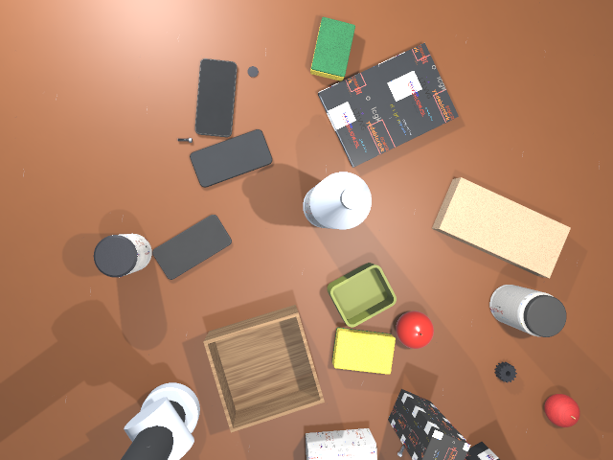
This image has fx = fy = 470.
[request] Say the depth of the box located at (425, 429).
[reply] 31.4 in
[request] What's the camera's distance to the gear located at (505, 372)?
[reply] 37.8 in
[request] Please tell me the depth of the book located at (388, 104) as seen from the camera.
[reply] 36.7 in
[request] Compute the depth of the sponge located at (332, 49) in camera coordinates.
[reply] 35.8 in
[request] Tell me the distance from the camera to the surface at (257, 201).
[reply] 36.7 in
